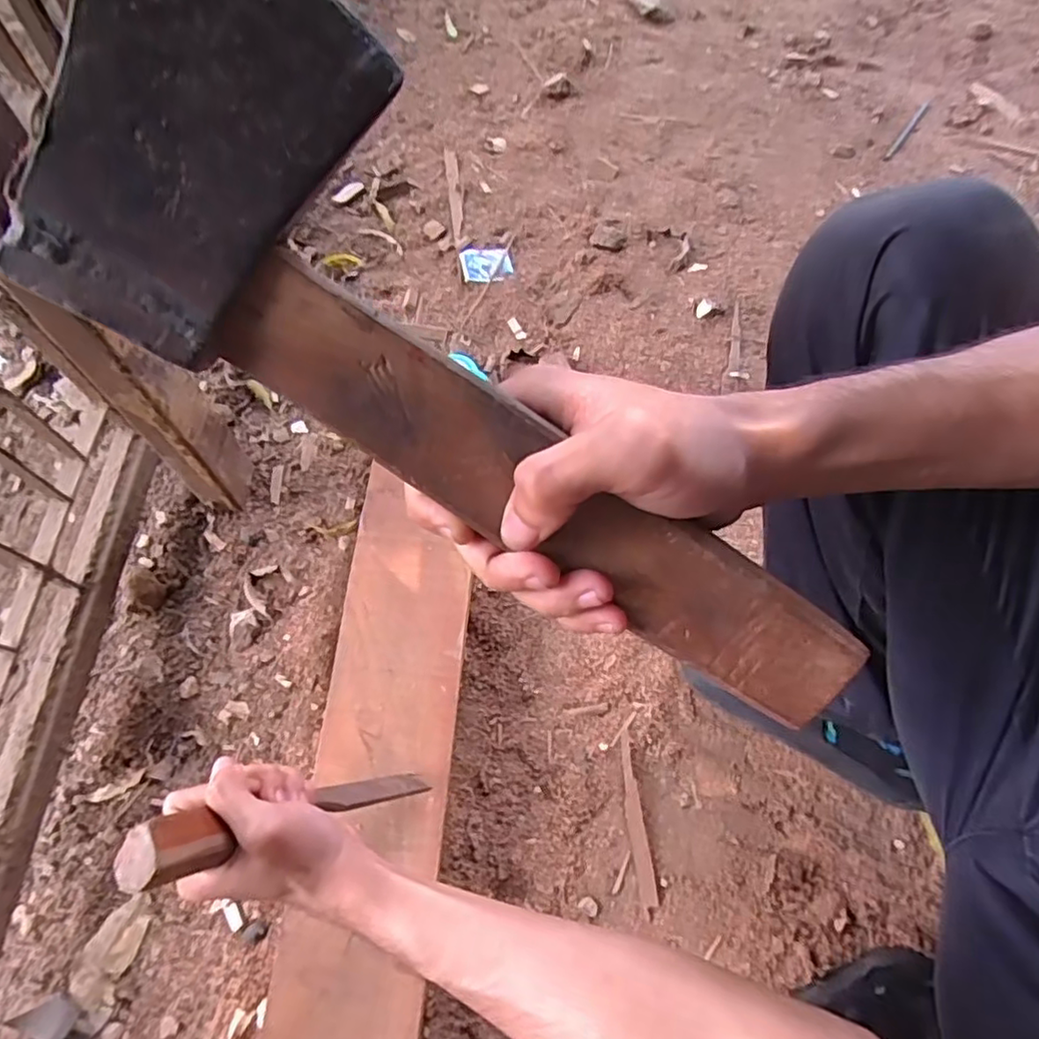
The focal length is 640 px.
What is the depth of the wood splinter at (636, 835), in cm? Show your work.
Edges: (619, 740), (652, 914)
Actual size ≈ 16.2 cm
Size in pixels = √((652 - 619)² + (914 - 740)²) = 177 px
Depth = focal length × actual size / size in pixels = 640 × 16.2 / 177 = 58.6 cm
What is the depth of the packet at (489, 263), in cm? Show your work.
Edges: (459, 265), (513, 266)
Actual size ≈ 7.3 cm
Size in pixels = √((513 - 459)² + (266 - 265)²) = 54 px
Depth = focal length × actual size / size in pixels = 640 × 7.3 / 54 = 86.5 cm
